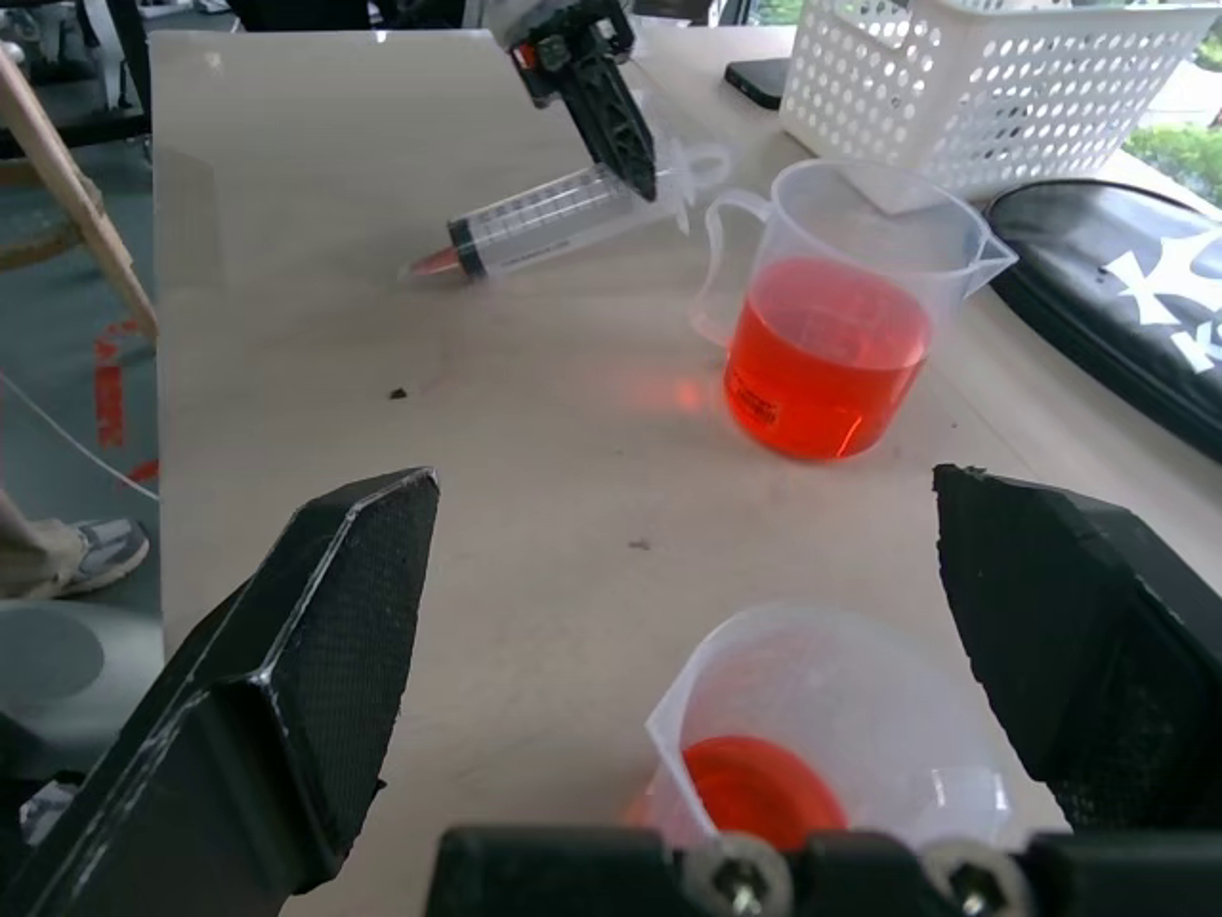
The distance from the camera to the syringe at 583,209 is 38.3cm.
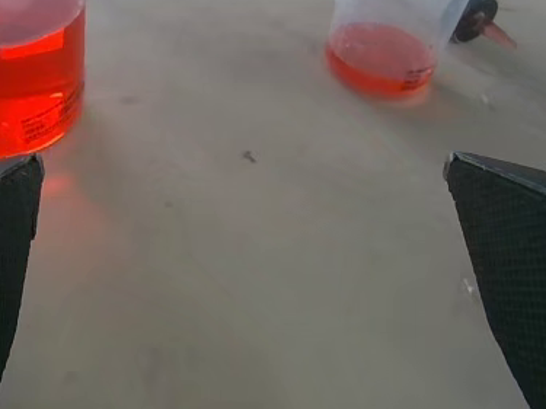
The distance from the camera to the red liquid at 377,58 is 29.3cm.
